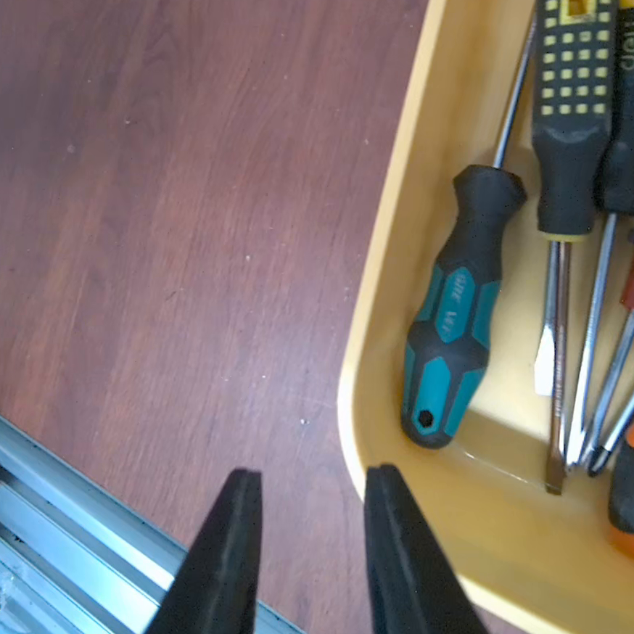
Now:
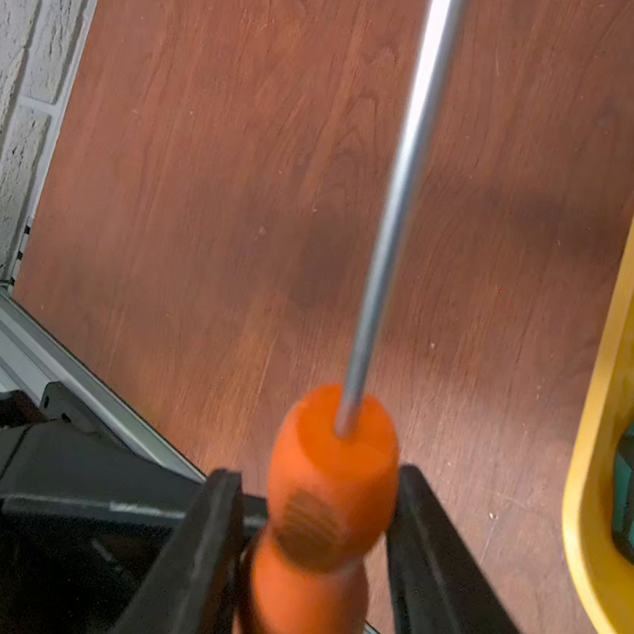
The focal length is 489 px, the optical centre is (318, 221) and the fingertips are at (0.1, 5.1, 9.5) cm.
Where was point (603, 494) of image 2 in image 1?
[393, 381]
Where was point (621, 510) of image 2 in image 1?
[407, 394]
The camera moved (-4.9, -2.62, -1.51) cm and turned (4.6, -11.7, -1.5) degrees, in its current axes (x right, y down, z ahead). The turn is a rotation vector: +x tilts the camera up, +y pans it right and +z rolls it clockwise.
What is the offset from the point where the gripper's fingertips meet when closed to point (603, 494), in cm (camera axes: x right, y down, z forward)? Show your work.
Same point in image 1: (393, 381)
Lens distortion: small
With the camera's turn undone = (393, 381) rotated by (-4.6, 11.7, 1.5) degrees = (499, 440)
Parallax in x = 499 - 603 = -104 px
Pixels from centre = 499 - 318 = 181 px
Depth = (focal length · move right - pixels from centre · move ahead) / parallax = (489 · (-4.9) - 181 · (-1.51)) / (-104) = (-2396.1 - (-273.31)) / (-104) = -2122.79 / (-104) = 20.4 cm
Right of the camera ≈ 11.9 cm
Down from the camera ≈ 10.6 cm
Offset = (right, down, depth) - fingertips = (11.9, 10.6, 20.4) - (0.1, 5.1, 9.5) = (11.8, 5.5, 10.9) cm
Is that point where the fingertips would close? no
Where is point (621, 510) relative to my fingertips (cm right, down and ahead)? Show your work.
Same point in image 1: (407, 394)
Lens distortion: small
With the camera's turn undone = (407, 394) rotated by (-4.6, 11.7, 1.5) degrees = (515, 456)
Parallax in x = 515 - 621 = -106 px
Pixels from centre = 515 - 318 = 197 px
Depth = (focal length · move right - pixels from centre · move ahead) / parallax = (489 · (-4.9) - 197 · (-1.51)) / (-106) = (-2396.1 - (-297.47)) / (-106) = -2098.63 / (-106) = 19.8 cm
Right of the camera ≈ 12.3 cm
Down from the camera ≈ 11.0 cm
Offset = (right, down, depth) - fingertips = (12.3, 11.0, 19.8) - (0.1, 5.1, 9.5) = (12.2, 5.9, 10.3) cm
Is that point where the fingertips would close? no
